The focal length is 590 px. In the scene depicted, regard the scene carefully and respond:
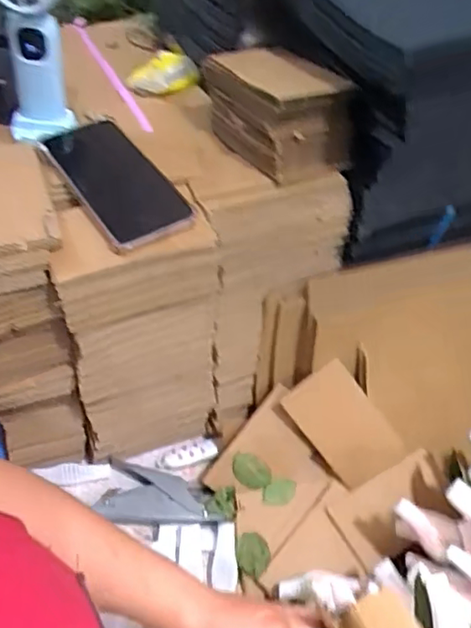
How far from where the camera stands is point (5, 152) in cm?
57.0

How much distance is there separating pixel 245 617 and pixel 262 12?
0.57 metres

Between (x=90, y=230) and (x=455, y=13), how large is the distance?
0.46 m

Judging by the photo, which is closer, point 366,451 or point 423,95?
point 423,95

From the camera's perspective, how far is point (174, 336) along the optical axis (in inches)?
23.04

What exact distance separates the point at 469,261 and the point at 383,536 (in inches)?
12.81

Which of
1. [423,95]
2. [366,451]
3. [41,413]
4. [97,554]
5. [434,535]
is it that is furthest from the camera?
[366,451]

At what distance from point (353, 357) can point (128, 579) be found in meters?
0.34

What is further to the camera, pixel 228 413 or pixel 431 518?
pixel 228 413

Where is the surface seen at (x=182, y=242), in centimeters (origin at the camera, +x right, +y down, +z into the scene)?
(-4.6, -6.1, 50.7)

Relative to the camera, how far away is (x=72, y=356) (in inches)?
21.33

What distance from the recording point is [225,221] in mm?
541

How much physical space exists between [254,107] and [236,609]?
1.426ft

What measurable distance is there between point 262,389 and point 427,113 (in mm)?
344

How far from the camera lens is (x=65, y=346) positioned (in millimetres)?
537

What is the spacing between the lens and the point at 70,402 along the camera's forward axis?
0.60 metres

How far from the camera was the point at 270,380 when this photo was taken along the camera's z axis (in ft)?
2.27

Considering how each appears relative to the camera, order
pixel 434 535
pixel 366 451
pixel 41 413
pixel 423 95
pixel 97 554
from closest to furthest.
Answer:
pixel 97 554 → pixel 423 95 → pixel 434 535 → pixel 41 413 → pixel 366 451

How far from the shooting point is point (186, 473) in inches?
27.73

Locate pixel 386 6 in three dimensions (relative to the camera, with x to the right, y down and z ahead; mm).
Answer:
(149, -303, 609)

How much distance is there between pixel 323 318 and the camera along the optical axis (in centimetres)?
62.1

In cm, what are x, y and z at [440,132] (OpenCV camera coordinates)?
(17.8, -15.7, 53.3)

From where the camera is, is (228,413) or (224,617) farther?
(228,413)
